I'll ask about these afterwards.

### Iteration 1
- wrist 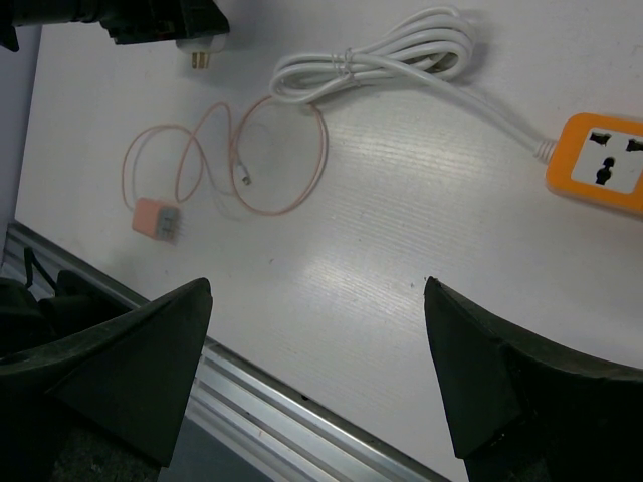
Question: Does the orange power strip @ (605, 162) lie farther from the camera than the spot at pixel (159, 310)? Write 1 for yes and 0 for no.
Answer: 1

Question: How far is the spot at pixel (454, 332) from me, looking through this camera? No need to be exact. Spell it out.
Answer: eleven centimetres

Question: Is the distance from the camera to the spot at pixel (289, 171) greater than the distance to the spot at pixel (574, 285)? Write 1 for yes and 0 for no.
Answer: 1


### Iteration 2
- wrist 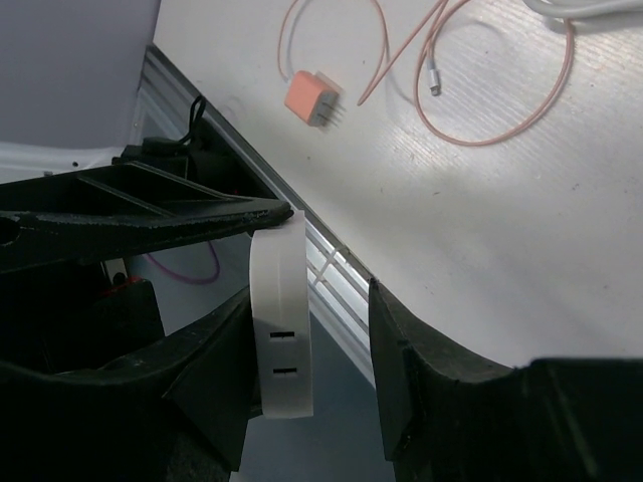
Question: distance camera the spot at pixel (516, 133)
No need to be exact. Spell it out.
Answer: thirty centimetres

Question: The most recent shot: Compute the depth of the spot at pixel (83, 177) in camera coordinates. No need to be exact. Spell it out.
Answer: fifteen centimetres

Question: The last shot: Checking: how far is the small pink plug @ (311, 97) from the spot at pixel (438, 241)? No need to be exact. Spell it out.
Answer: nineteen centimetres

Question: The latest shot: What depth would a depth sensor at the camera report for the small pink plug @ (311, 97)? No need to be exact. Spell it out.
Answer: forty centimetres

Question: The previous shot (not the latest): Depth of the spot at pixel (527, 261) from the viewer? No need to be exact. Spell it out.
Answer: twenty-eight centimetres

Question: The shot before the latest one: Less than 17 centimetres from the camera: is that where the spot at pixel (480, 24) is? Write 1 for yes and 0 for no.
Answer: 0

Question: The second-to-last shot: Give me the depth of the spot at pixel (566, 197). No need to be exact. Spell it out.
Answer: twenty-seven centimetres

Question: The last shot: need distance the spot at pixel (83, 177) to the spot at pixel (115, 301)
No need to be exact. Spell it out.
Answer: five centimetres

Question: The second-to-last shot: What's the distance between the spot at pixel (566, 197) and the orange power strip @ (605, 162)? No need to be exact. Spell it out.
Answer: four centimetres

